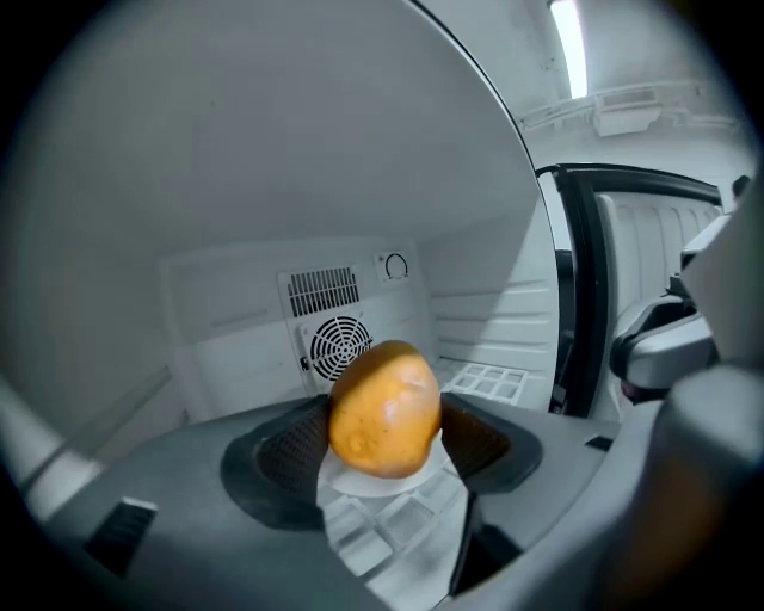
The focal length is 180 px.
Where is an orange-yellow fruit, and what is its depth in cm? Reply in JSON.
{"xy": [386, 397], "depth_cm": 7.6}
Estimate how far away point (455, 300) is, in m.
0.274
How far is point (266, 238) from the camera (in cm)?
15.4
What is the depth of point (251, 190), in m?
0.078
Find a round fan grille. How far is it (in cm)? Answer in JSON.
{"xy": [340, 338], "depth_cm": 21.0}
